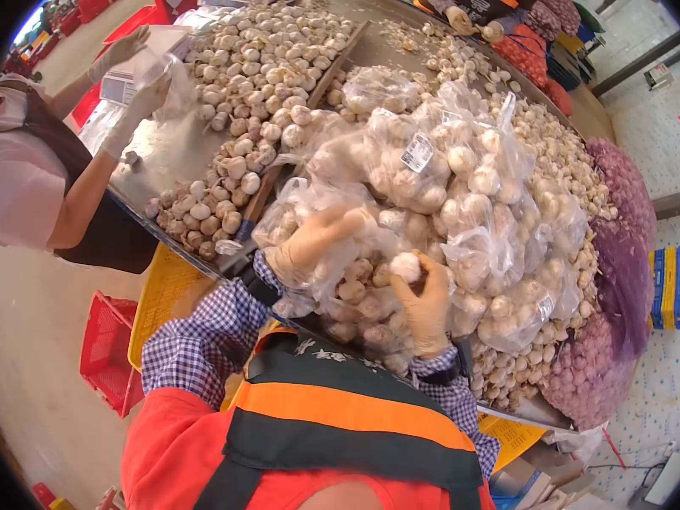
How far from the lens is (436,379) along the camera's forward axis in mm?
340

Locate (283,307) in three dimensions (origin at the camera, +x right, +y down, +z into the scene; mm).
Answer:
(-101, 94, 458)

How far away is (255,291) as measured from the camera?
33.6 cm

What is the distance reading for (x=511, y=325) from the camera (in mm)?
379

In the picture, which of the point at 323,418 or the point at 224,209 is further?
the point at 224,209

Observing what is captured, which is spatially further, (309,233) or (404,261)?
(404,261)

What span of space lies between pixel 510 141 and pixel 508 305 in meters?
0.285

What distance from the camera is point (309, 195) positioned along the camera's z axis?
0.444 m

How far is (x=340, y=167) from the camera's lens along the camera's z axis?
45.4 cm

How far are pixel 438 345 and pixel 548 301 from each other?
0.240 meters

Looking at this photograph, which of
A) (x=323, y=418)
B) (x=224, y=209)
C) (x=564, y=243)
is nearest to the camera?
(x=323, y=418)

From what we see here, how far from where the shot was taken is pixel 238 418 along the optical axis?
184 mm

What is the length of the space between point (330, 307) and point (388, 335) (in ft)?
0.389

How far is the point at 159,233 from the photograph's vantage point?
0.473 metres

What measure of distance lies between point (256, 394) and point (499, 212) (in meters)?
0.427

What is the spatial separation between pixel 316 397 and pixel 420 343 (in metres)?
0.190

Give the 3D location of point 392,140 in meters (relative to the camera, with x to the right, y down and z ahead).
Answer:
(0.081, -0.181, 0.377)

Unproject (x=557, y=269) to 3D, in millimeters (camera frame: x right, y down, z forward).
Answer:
(441, 30, 397)

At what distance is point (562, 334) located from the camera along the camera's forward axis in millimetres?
478

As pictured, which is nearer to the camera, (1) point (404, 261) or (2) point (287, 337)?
(1) point (404, 261)

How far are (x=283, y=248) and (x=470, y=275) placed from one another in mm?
302

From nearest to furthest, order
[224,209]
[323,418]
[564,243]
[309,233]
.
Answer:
1. [323,418]
2. [309,233]
3. [564,243]
4. [224,209]

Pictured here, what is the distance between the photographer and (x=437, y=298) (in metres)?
0.356
